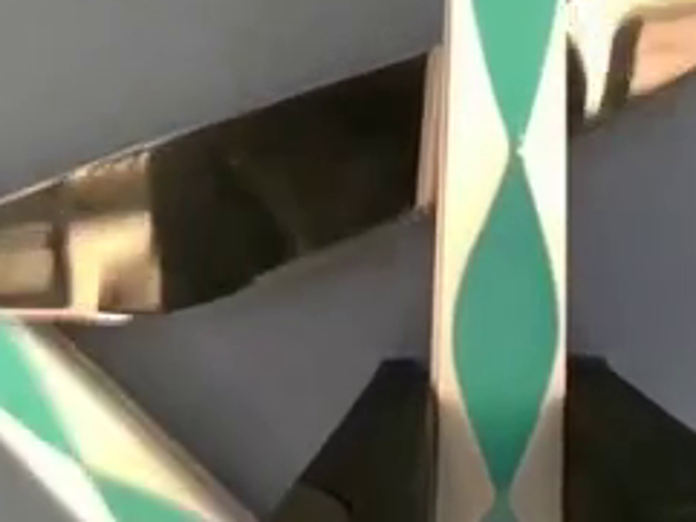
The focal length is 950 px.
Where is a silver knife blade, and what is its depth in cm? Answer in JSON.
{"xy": [140, 237], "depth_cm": 10.1}
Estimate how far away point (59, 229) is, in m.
0.100
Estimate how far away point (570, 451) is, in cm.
9.0
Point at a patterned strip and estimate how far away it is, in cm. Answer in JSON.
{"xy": [498, 330], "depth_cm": 9.2}
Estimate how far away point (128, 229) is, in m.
0.100
